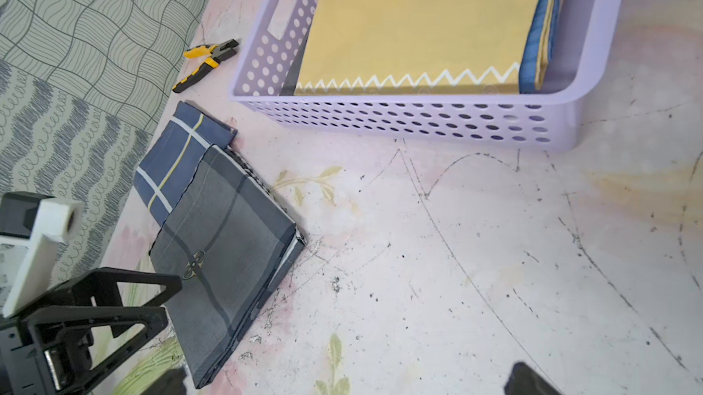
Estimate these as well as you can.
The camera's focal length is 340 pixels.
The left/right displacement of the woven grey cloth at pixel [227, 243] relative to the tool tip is fourteen centimetres to the left.
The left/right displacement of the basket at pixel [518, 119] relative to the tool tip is eleven centimetres to the right.
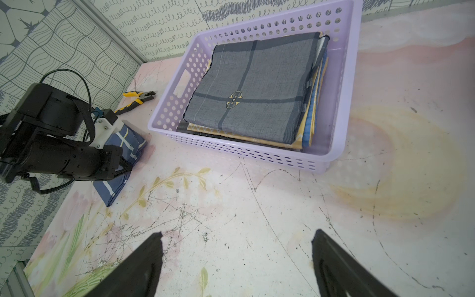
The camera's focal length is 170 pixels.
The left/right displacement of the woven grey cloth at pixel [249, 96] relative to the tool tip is two centimetres to the right.
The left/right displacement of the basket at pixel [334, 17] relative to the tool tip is sixteen centimetres to the right.
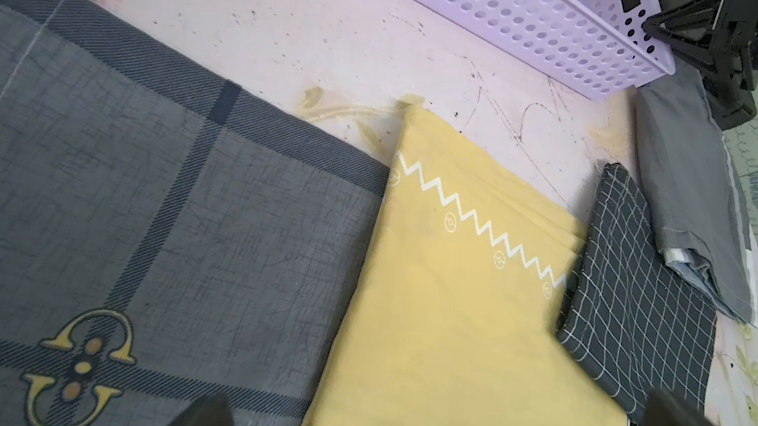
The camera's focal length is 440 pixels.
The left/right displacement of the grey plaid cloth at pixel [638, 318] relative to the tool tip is eighteen centimetres to the right.
